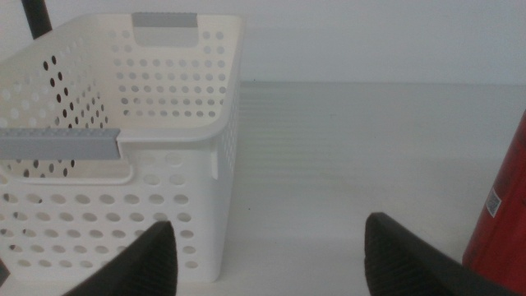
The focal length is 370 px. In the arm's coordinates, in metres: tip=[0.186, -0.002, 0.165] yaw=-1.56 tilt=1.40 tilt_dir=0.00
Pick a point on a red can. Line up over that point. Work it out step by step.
Red can: at (494, 258)
Spot straight below the gripper: below the picture
Error right in the picture ≈ 0.169 m
Error up in the picture ≈ 0.105 m
Picture right, in the arm's axes = (cos(yaw), sin(yaw)) = (cos(-1.56), sin(-1.56)) = (0.011, -1.000)
Picture up, in the arm's axes = (-sin(yaw), cos(yaw)) = (1.000, 0.011)
Move = error right * picture right + error up * picture up = 0.169 * (0.011, -1.000) + 0.105 * (1.000, 0.011) = (0.107, -0.168) m
New position = tip + move = (0.186, -0.002) + (0.107, -0.168) = (0.293, -0.170) m
Distance to move = sqrt(0.107^2 + (-0.168)^2) = 0.199 m
Already lined up (within 0.02 m)? 0.199 >= 0.02, so no
